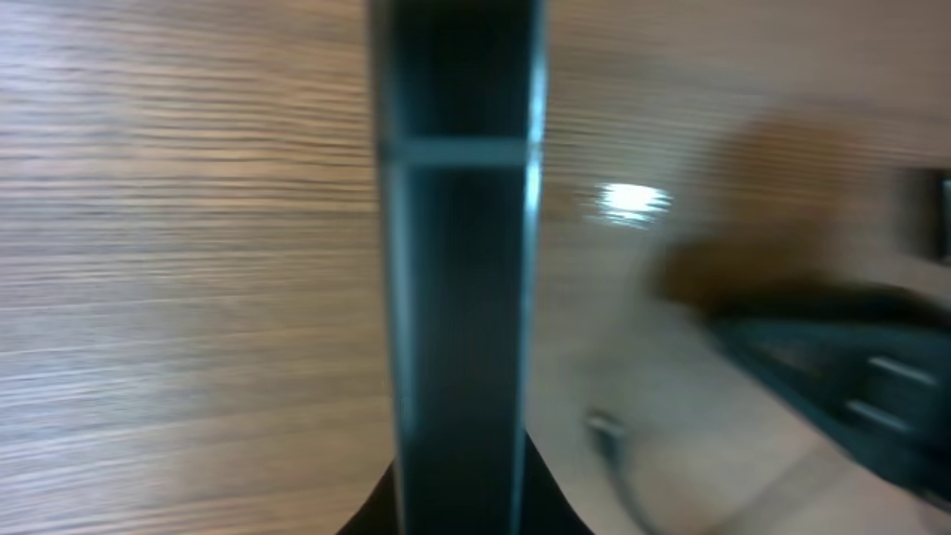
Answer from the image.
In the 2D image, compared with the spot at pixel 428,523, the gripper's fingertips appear higher.
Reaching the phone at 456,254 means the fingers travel 0.1 cm to the left, 5.2 cm up and 2.7 cm back.
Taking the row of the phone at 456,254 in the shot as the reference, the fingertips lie below it.
